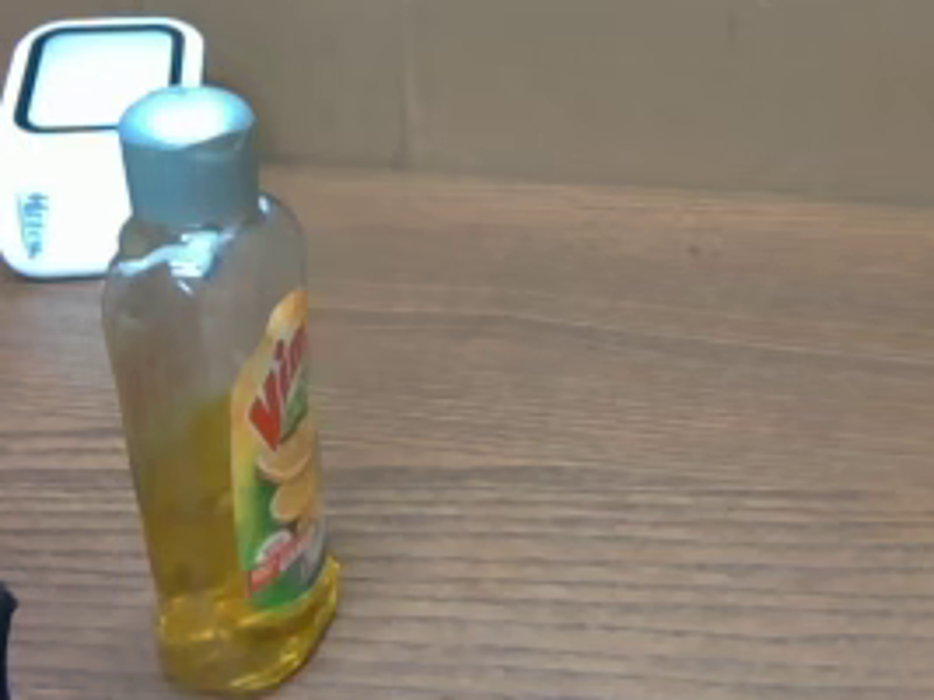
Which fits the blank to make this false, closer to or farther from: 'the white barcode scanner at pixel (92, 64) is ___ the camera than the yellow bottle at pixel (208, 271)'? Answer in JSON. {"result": "closer to"}
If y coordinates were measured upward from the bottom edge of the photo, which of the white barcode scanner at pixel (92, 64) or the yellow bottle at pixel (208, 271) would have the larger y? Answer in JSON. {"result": "the white barcode scanner"}
